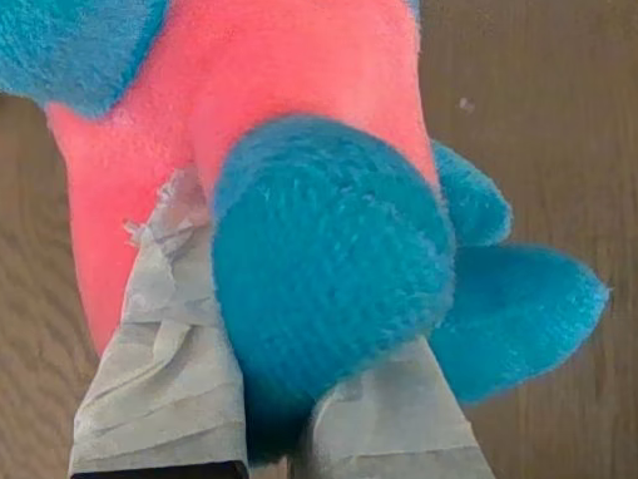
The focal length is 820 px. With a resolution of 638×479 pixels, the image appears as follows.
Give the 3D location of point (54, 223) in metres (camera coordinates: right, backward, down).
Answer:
(-0.215, -0.639, -0.013)

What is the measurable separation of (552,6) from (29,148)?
449 mm

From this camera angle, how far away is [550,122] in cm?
69.7

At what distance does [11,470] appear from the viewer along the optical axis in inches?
23.82

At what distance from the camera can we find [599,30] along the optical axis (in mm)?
715

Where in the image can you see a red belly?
[250, 19]

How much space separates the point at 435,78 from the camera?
691 mm

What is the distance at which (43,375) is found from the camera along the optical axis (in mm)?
618

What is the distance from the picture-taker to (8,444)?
60.7 cm

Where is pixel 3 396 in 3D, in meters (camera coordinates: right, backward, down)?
(-0.248, -0.613, 0.124)

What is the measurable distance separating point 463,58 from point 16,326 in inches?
16.70

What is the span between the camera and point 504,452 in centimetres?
64.6

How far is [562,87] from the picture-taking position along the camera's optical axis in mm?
703

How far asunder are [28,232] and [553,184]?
0.422 metres
